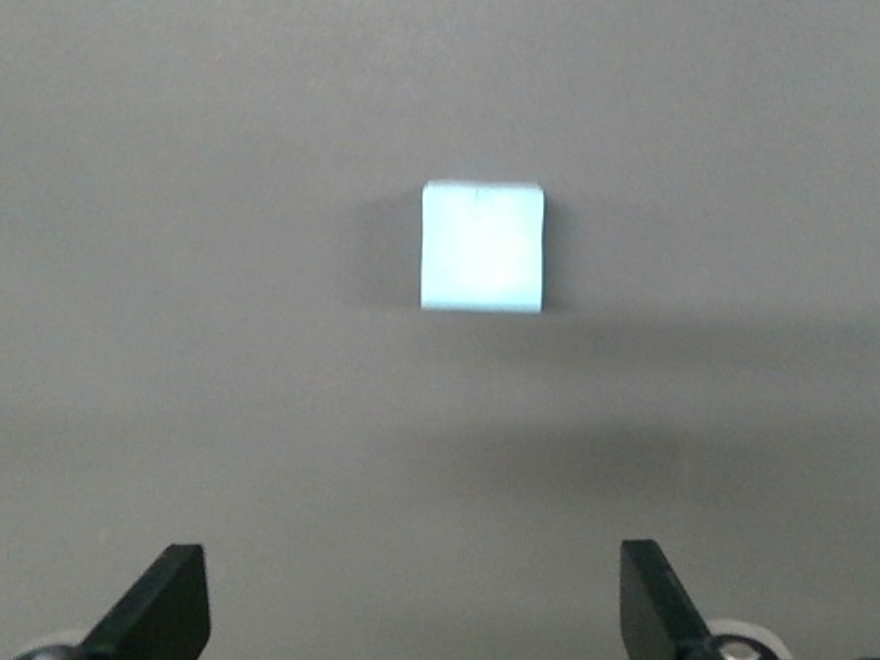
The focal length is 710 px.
Operator: Figure out the distance from the fingertips to the light blue block. Roughly is fine.
Robot: About 23 centimetres
